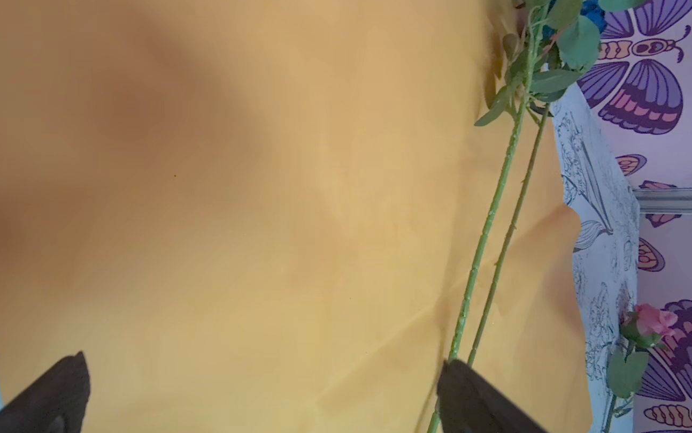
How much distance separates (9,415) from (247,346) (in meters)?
0.120

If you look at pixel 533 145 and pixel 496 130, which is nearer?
pixel 496 130

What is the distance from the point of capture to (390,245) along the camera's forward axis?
0.865 ft

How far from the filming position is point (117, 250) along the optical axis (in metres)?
0.131

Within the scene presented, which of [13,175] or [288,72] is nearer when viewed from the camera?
[13,175]

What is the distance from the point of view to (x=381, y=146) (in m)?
0.257

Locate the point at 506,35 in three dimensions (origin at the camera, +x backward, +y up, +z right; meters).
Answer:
(-0.412, 0.181, 0.162)

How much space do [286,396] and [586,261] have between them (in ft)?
1.705

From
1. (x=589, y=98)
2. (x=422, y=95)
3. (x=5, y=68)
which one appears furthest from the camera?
(x=589, y=98)

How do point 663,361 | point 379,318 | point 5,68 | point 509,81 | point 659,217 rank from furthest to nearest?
point 659,217 → point 663,361 → point 509,81 → point 379,318 → point 5,68

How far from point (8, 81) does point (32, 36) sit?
0.74 inches

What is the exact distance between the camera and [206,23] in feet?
0.514

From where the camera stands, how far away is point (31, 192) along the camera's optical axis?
0.108 metres

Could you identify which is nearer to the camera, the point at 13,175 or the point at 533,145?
the point at 13,175

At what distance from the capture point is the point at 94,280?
0.126 metres

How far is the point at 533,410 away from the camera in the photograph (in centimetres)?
44.0

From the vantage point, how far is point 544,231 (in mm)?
468

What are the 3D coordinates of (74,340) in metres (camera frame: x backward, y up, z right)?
(-0.121, -0.045, -0.102)

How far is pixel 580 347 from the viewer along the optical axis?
551mm

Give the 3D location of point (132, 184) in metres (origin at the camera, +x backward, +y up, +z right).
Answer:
(-0.134, 0.012, -0.089)

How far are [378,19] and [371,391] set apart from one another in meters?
0.233

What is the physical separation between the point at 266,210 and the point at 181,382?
0.084 m

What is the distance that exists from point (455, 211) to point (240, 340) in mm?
215
